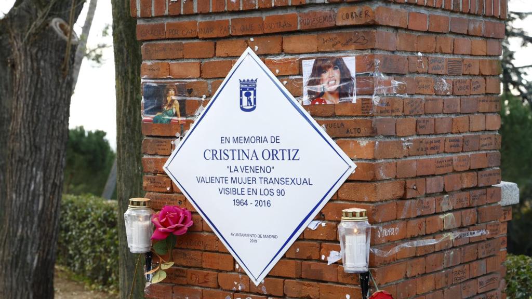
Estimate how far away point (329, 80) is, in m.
3.049
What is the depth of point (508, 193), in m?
4.293
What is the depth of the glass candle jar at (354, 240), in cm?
286.7
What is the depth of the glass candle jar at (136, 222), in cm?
346.5
